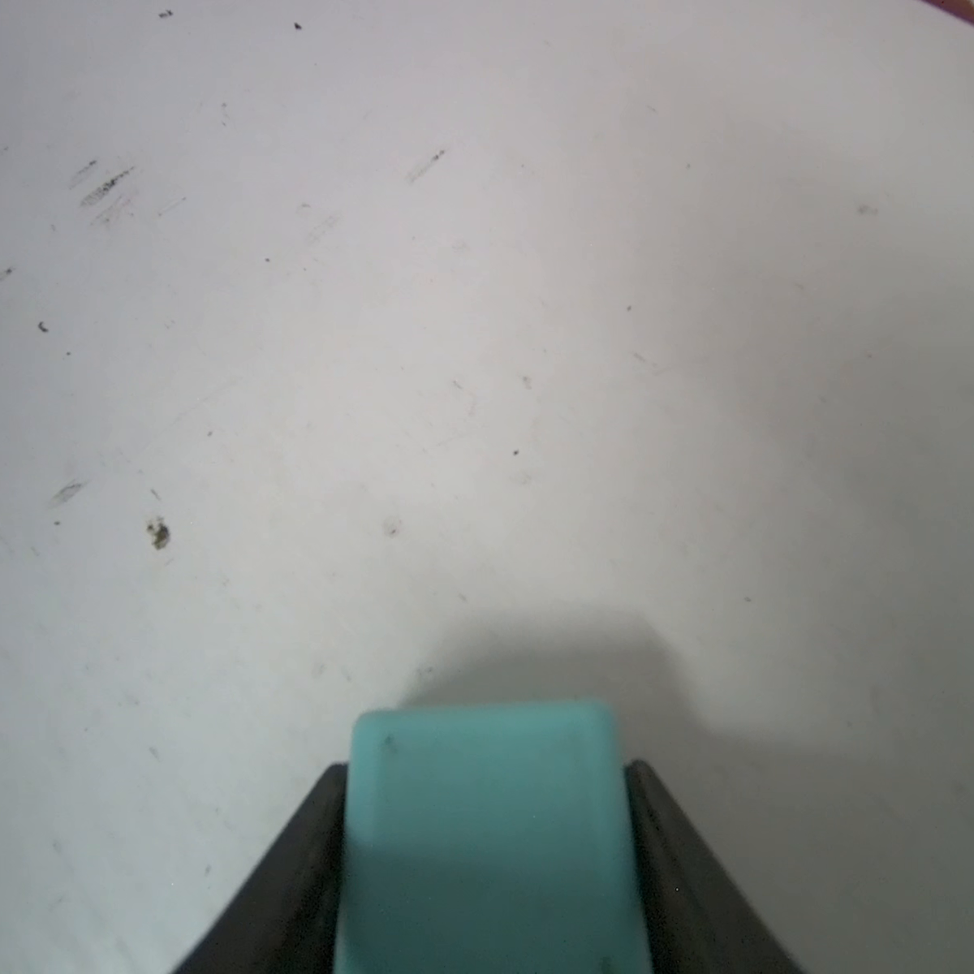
What is the separation between the fingertips and the teal plug at (490, 842)? About 21 mm straight-line.
